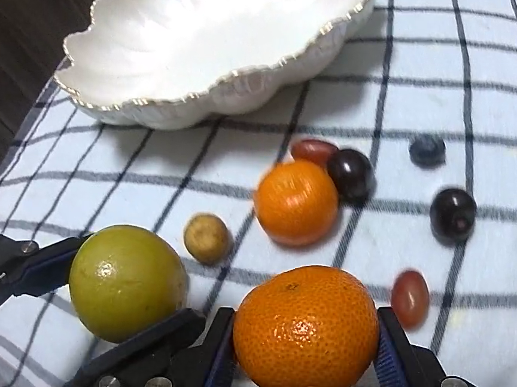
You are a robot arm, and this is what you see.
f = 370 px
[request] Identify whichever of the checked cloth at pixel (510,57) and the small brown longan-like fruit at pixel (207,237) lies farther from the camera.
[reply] The checked cloth
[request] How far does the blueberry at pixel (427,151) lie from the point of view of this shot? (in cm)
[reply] 20.2 centimetres
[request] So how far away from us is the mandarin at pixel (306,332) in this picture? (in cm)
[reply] 9.3 centimetres
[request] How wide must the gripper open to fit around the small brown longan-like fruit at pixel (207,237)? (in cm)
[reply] 2.9 centimetres
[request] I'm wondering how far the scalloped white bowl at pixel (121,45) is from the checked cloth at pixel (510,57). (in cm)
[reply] 35.5 centimetres
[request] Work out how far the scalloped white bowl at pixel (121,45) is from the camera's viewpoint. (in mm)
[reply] 307 millimetres
